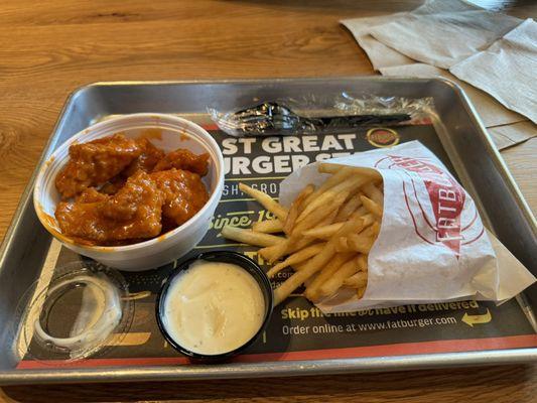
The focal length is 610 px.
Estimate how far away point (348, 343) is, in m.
0.37
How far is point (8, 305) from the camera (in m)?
0.39
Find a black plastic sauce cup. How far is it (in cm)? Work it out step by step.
Position in the image: (222, 259)
Edge pixels: (170, 344), (256, 264)
Size in the image = √((256 − 170)² + (344 − 264)²) = 117 px
True size ≈ 7.2 cm
Distance from the camera = focal length × true size ÷ size in the image = 610 × 7.2 ÷ 117 = 37.5 cm
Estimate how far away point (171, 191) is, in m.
0.39
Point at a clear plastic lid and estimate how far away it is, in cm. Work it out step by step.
Position in the image: (75, 313)
Edge pixels: (17, 346), (126, 284)
Size in the image = √((126 − 17)² + (346 − 284)²) = 125 px
True size ≈ 7.8 cm
Distance from the camera = focal length × true size ÷ size in the image = 610 × 7.8 ÷ 125 = 38.1 cm
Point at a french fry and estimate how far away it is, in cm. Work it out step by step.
Position in the image: (313, 263)
Edge pixels: (274, 302), (361, 220)
Size in the image = √((361 − 274)² + (302 − 220)²) = 120 px
True size ≈ 7.4 cm
Distance from the camera = focal length × true size ÷ size in the image = 610 × 7.4 ÷ 120 = 37.6 cm
